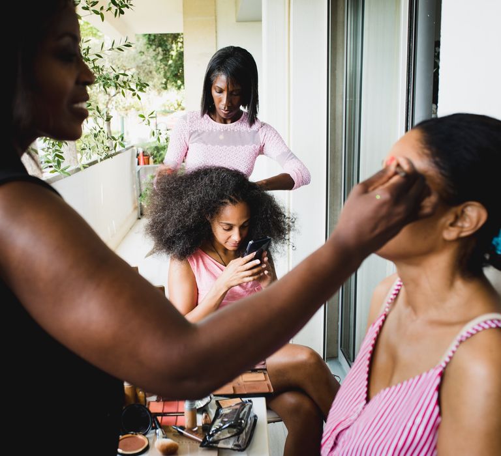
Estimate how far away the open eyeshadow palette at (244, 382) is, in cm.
222.3
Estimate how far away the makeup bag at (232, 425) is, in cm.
180.6
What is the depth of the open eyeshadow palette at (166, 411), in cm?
197.9
